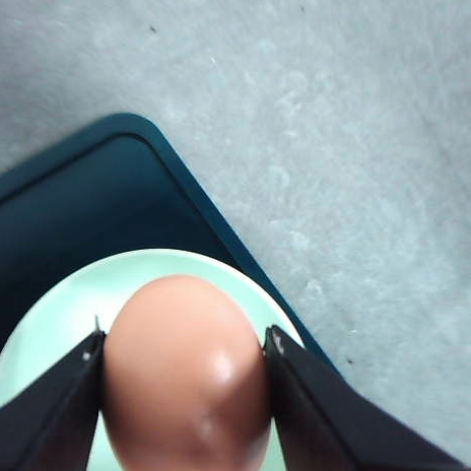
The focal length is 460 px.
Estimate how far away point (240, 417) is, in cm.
10.2
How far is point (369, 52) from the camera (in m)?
0.323
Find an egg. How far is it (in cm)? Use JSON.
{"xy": [187, 412], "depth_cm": 9.8}
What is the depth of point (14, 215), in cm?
25.7
